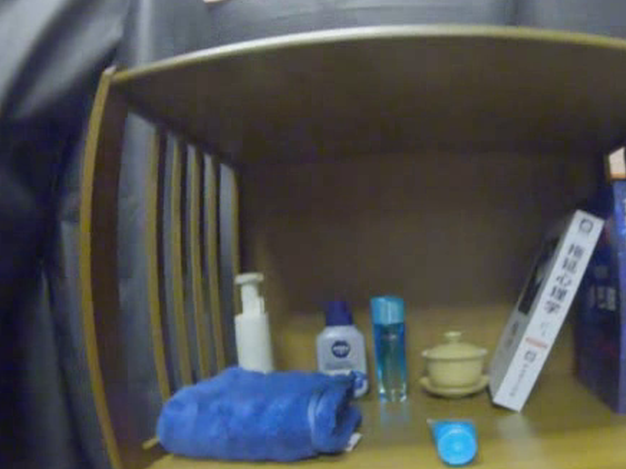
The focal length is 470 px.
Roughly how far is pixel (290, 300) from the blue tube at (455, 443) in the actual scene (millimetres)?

391 mm

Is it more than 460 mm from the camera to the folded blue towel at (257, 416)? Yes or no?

No

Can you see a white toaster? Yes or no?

No

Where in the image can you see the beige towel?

I don't see the beige towel anywhere in the frame.

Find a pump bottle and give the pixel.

(251, 323)

